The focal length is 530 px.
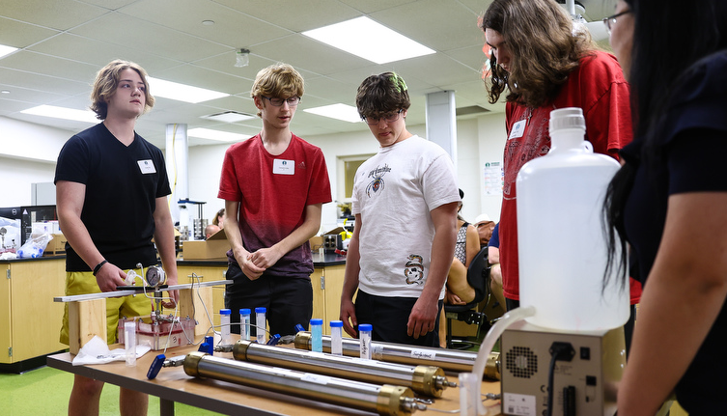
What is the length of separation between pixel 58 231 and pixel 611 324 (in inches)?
180

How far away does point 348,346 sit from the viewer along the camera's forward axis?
1151 millimetres

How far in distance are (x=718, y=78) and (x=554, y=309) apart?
38 centimetres

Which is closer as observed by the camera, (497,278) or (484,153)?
(497,278)

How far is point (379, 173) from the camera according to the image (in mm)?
1594

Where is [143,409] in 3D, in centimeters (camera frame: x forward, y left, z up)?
(170, 71, -65)

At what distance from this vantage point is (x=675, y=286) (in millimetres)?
526

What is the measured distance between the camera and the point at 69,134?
8.27 metres

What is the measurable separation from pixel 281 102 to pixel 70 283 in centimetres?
91

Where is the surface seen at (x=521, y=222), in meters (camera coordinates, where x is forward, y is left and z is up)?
(0.84, -0.25, -0.02)

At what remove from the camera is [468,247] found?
3.87 meters

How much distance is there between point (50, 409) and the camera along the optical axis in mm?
2764

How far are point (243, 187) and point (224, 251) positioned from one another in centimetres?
168

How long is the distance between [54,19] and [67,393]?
107 inches

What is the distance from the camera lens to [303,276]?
1.74 metres

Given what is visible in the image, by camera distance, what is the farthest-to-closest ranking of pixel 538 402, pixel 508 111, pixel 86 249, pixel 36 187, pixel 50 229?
pixel 36 187 → pixel 50 229 → pixel 86 249 → pixel 508 111 → pixel 538 402

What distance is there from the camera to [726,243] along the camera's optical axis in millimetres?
501

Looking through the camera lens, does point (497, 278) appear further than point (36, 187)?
No

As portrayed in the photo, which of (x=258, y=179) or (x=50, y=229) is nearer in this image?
(x=258, y=179)

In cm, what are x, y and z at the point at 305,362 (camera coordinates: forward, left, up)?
(99, 11, -29)

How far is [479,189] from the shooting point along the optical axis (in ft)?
26.0

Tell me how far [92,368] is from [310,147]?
3.27ft

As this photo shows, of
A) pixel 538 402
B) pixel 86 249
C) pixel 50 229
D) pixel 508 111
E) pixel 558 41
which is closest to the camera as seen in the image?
pixel 538 402
